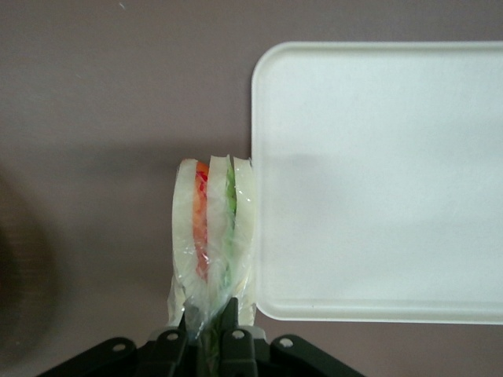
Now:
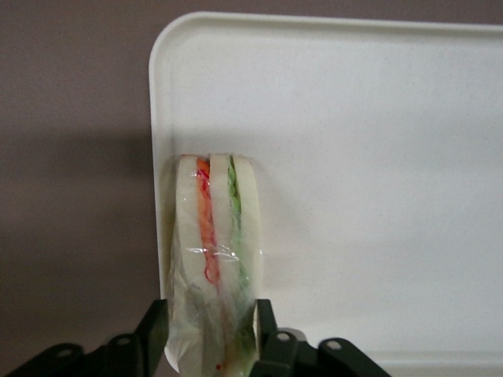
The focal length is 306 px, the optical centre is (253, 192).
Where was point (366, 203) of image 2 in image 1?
[408, 181]
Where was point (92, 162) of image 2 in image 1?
[205, 154]
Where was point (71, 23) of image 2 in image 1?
[197, 56]
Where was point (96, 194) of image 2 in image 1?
hidden
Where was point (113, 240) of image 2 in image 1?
hidden
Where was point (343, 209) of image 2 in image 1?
[390, 186]
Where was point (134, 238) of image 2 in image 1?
hidden
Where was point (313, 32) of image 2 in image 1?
[369, 55]
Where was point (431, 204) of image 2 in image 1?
[460, 182]
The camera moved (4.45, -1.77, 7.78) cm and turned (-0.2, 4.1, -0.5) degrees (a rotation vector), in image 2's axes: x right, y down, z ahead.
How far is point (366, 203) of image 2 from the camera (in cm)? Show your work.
Match in image 1: (408, 181)
Lens distortion: small
Without the rotation = (408, 181) rotated by (0.2, -4.1, 0.5) degrees = (382, 182)
Parallax in y = 182 - 203 = -21 px
Pixels from centre = 182 - 192 = -10 px
Depth = (focal length · move down - pixels from centre · move ahead) / parallax = (306 · (-1.77) - (-10) · 7.78) / (-21) = (-541.62 - (-77.8)) / (-21) = -463.82 / (-21) = 22.1 cm
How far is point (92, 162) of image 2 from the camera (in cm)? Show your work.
Match in image 1: (205, 154)
Lens distortion: small
Without the rotation = (205, 154) rotated by (0.2, -4.1, 0.5) degrees = (183, 152)
Parallax in x = 183 - 92 = 91 px
Pixels from centre = 183 - 253 = -70 px
Depth = (focal length · move right - pixels from centre · move ahead) / parallax = (306 · 4.45 - (-70) · 7.78) / 91 = (1361.7 - (-544.6)) / 91 = 1906.3 / 91 = 20.9 cm
